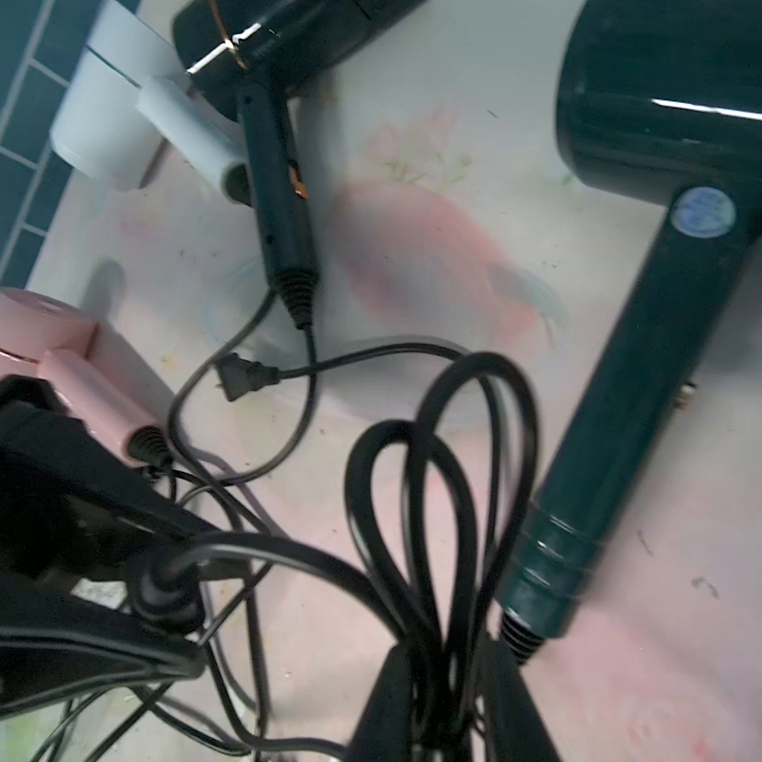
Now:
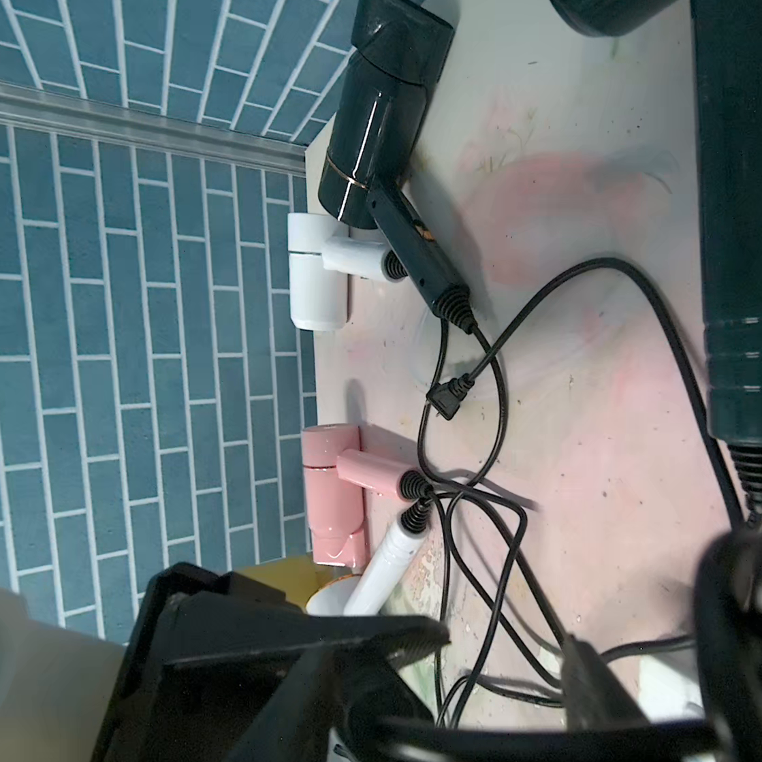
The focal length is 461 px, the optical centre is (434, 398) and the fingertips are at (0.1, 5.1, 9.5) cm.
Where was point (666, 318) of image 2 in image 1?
[497, 451]
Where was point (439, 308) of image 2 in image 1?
[277, 280]
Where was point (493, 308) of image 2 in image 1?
[337, 319]
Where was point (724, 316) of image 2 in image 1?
[552, 509]
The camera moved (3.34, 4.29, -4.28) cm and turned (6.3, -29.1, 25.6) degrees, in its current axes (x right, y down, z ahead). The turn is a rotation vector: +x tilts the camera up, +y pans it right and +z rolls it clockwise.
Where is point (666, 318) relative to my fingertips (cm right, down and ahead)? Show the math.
In image 1: (497, 451)
Lens distortion: small
With the camera's turn undone = (497, 451) rotated by (-6.3, 29.1, -25.6) degrees = (812, 419)
Shift in x = 812 - 666 = 146 px
Pixels from centre = 812 - 434 = 378 px
Depth = (focal length · move right - pixels from centre · move ahead) / shift = (461 · 3.34 - 378 · (-4.28)) / 146 = (1539.74 - (-1617.84)) / 146 = 3157.58 / 146 = 21.6 cm
Right of the camera ≈ 10.9 cm
Down from the camera ≈ -3.5 cm
Offset = (right, down, depth) - fingertips = (10.9, -3.5, 21.6) - (0.1, 5.1, 9.5) = (10.8, -8.6, 12.1) cm
Would closing now pinch that exact spot? no
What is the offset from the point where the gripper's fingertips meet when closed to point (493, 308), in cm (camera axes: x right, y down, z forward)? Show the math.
In image 1: (337, 319)
Lens distortion: small
With the camera's turn undone = (337, 319) rotated by (-6.3, 29.1, -25.6) degrees = (555, 366)
Shift in x = 555 - 493 = 62 px
Pixels from centre = 555 - 434 = 121 px
Depth = (focal length · move right - pixels from centre · move ahead) / shift = (461 · 3.34 - 121 · (-4.28)) / 62 = (1539.74 - (-517.88)) / 62 = 2057.62 / 62 = 33.2 cm
Right of the camera ≈ 4.2 cm
Down from the camera ≈ -6.0 cm
Offset = (right, down, depth) - fingertips = (4.2, -6.0, 33.2) - (0.1, 5.1, 9.5) = (4.1, -11.1, 23.7) cm
Would closing now pinch that exact spot? no
